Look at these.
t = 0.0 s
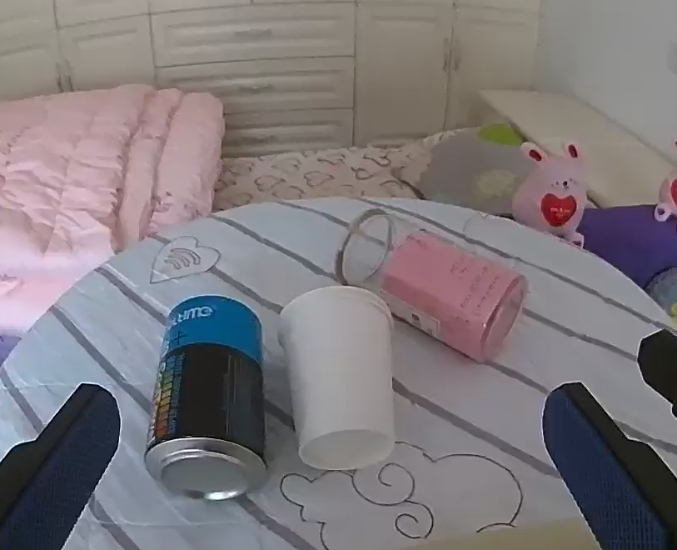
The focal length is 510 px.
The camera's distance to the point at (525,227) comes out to 49 centimeters.
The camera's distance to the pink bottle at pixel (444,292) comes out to 33 centimeters.
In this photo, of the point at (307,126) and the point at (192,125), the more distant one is the point at (307,126).
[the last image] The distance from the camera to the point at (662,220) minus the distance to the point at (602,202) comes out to -28 centimeters.
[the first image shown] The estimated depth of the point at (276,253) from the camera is 45 centimeters.
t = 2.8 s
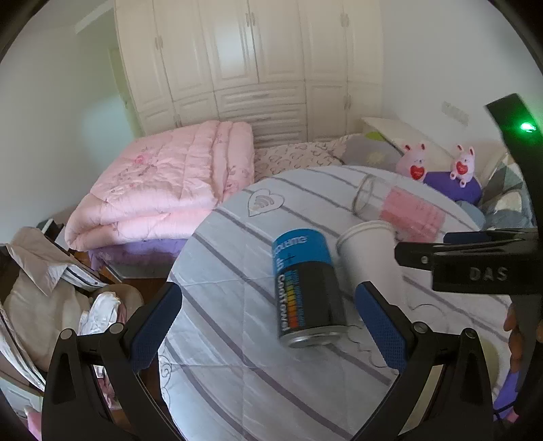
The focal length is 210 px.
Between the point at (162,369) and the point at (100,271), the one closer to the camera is the point at (162,369).
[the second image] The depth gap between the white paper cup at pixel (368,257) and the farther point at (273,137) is 164 centimeters.
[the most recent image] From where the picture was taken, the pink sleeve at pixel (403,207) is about 23 centimeters away.
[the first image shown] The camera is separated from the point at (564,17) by 164 centimeters.
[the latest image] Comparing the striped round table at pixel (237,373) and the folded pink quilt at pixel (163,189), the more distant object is the folded pink quilt.
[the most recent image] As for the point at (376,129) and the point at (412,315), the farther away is the point at (376,129).
